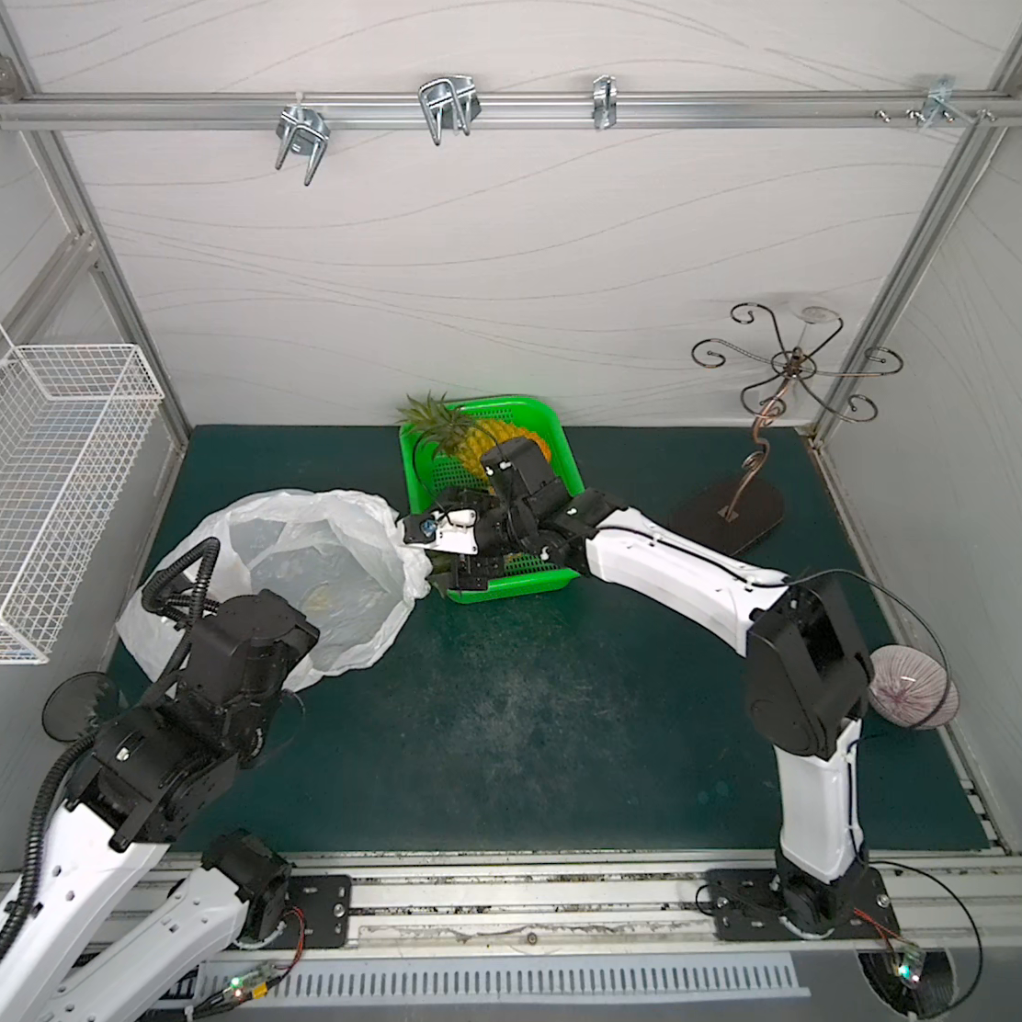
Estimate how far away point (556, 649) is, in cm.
96.5
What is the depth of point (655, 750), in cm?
87.9
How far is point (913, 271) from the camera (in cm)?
99.8
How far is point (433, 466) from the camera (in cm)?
110.7
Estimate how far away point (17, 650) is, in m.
0.587
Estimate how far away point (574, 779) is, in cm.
84.4
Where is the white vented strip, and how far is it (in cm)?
(296, 982), 71.1 cm
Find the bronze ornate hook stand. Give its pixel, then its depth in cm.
(747, 503), 107.2 cm
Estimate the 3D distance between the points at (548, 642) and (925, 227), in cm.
79.4
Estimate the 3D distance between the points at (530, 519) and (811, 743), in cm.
31.7
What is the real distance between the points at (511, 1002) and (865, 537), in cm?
89.9
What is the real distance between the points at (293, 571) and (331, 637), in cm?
16.3
